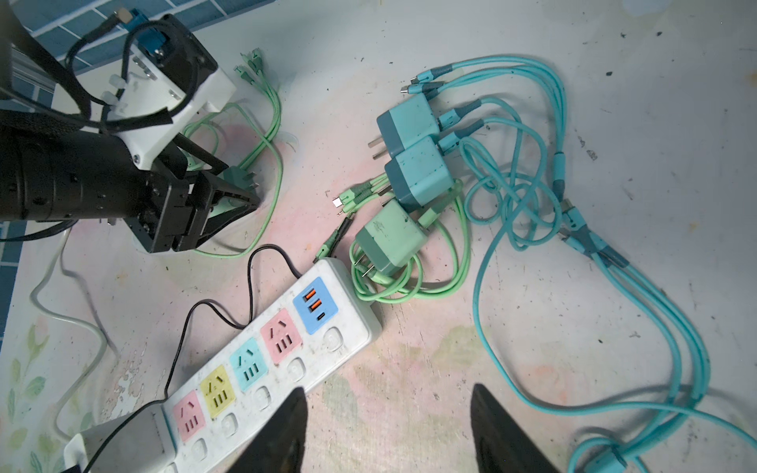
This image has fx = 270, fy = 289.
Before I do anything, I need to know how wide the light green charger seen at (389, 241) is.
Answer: Close to 1.8 inches.
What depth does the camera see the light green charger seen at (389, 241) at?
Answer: Somewhere near 8.2 inches.
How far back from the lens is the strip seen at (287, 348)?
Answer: I'd estimate 9.0 inches.
